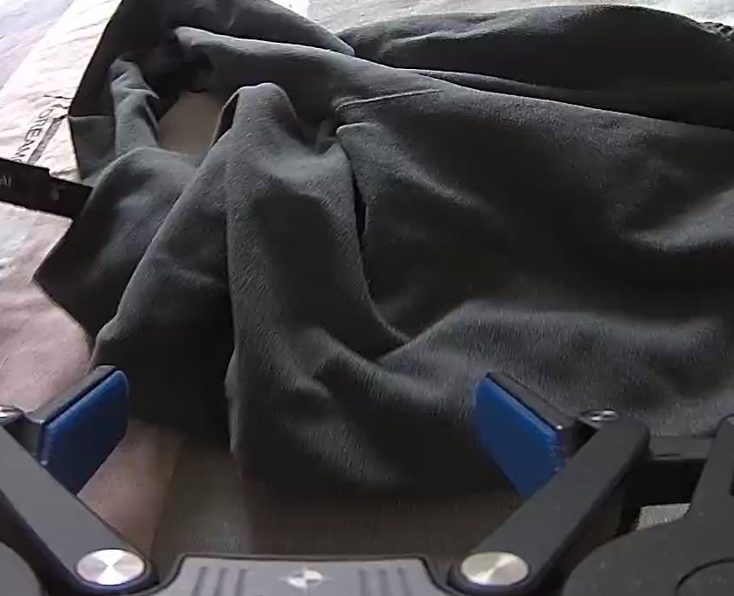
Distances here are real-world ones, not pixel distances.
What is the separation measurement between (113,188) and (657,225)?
10.22 inches

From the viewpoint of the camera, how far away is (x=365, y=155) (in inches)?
11.33

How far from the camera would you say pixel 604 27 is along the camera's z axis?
11.35 inches

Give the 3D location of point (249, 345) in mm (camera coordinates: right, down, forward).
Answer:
(-43, 18, 234)

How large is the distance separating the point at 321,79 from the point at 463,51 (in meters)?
0.078

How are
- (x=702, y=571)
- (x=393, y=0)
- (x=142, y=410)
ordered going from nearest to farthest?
(x=702, y=571), (x=142, y=410), (x=393, y=0)

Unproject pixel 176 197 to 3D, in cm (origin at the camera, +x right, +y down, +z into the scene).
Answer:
(-9.5, -5.0, 31.2)

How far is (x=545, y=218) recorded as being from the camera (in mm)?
263

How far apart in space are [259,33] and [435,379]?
28.5 cm

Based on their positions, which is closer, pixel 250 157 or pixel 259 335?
pixel 259 335

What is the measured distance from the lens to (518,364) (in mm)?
232

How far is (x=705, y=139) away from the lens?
257mm

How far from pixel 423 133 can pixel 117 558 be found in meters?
0.256

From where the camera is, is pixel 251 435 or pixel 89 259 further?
pixel 89 259

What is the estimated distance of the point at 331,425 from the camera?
225mm

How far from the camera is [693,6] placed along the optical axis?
354 millimetres

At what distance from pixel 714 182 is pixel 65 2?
2.543 feet

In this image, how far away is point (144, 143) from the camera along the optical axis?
356 mm

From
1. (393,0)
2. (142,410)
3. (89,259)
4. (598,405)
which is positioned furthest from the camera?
(393,0)

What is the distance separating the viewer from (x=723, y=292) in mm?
225

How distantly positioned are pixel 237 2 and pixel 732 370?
38.4 centimetres

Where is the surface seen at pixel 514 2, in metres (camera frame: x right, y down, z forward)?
(0.107, -0.204, 0.413)
